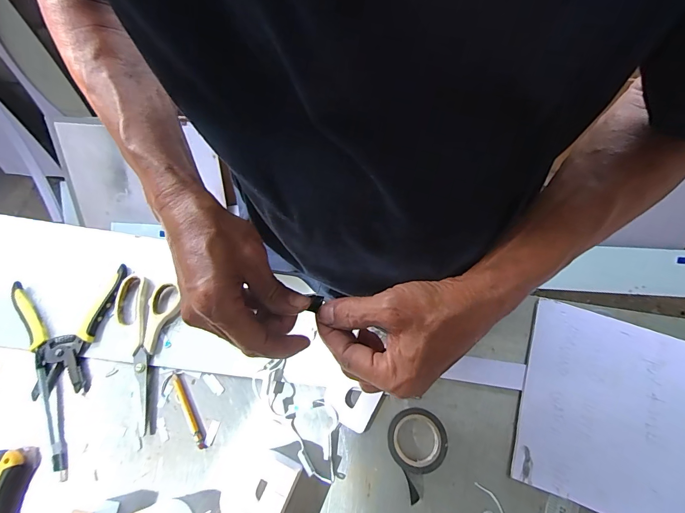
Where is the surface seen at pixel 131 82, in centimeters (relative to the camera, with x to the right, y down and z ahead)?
(-17.0, -14.0, 28.9)

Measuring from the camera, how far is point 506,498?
36.0 centimetres

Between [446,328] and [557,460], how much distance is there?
0.250 metres

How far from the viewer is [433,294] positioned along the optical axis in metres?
0.238

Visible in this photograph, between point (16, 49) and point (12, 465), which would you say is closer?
point (12, 465)

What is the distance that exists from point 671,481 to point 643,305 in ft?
3.463

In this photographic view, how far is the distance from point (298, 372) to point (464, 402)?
188 millimetres

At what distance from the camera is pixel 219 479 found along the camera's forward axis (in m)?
0.378

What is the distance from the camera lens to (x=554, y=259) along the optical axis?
24.2 cm

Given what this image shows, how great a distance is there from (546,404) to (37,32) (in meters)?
1.501

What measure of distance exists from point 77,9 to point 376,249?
0.304 metres

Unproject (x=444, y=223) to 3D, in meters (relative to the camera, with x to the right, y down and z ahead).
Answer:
(0.074, -0.024, 0.261)

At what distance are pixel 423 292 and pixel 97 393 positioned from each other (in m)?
0.411

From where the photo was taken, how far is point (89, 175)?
4.130 ft

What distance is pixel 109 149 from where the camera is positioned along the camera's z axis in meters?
1.258

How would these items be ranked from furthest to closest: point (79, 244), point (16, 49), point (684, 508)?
point (16, 49)
point (79, 244)
point (684, 508)

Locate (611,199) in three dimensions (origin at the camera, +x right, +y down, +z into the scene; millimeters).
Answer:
(188, -40, 252)

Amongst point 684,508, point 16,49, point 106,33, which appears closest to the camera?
point 106,33

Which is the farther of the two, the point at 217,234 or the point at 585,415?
the point at 585,415

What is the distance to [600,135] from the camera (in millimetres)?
283

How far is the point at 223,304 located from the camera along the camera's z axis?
0.770ft

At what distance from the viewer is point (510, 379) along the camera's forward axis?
410 millimetres

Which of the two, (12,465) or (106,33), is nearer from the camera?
(106,33)
